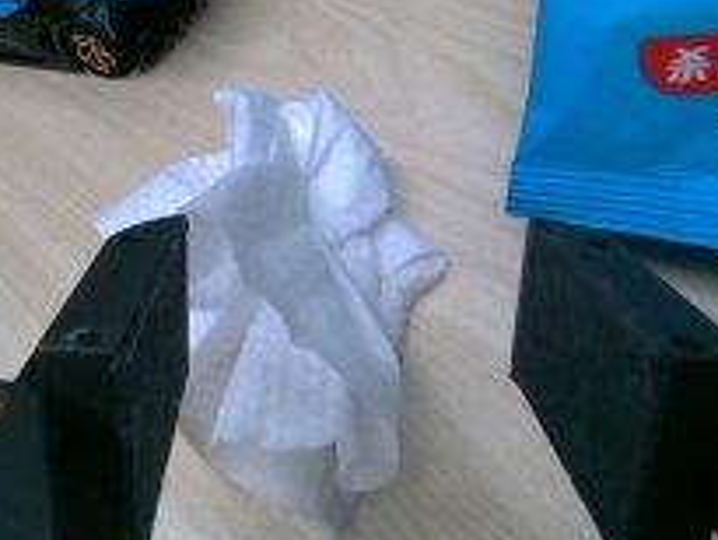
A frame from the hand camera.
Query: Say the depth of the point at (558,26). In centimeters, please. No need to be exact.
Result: The camera is 14 cm from the point at (558,26).
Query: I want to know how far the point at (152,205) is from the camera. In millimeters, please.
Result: Close to 185 mm.
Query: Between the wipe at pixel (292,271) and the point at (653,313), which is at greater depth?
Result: The more distant is the wipe at pixel (292,271).
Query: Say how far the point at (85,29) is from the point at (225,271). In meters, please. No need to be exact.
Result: That's roughly 0.13 m.
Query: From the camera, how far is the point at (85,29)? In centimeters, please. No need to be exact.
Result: Estimated at 23 cm.
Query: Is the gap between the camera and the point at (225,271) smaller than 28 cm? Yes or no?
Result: yes
